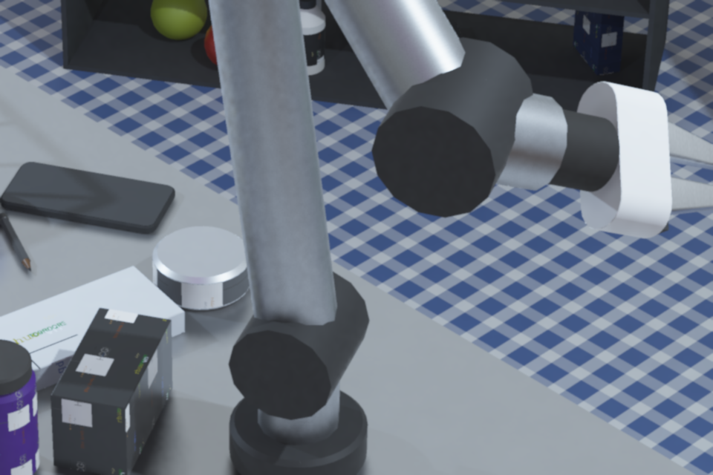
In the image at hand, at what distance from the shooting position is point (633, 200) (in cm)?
205.1

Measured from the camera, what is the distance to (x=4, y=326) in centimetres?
253.3

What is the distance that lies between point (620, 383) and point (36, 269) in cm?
132.7

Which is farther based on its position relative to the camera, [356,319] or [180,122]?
[180,122]

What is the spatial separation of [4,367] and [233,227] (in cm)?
40.5

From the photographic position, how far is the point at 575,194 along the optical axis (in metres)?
4.15

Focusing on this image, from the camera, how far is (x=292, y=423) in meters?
2.38

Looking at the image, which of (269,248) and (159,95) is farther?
(159,95)

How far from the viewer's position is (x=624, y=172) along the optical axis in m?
2.05

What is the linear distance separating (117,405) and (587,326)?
1.61 metres

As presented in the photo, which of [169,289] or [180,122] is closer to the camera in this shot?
[169,289]

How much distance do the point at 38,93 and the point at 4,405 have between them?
59.9 centimetres

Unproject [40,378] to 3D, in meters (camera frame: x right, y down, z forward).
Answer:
(-0.262, 0.117, 2.494)

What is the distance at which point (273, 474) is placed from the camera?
2.38m

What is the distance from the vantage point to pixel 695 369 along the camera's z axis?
383.2 centimetres

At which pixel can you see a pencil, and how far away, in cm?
[15,240], 266.2 cm

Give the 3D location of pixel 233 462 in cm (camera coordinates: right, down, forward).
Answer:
(-9.9, 18.1, 241.8)

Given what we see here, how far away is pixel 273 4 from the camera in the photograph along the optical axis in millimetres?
2182

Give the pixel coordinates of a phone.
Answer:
(88, 197)
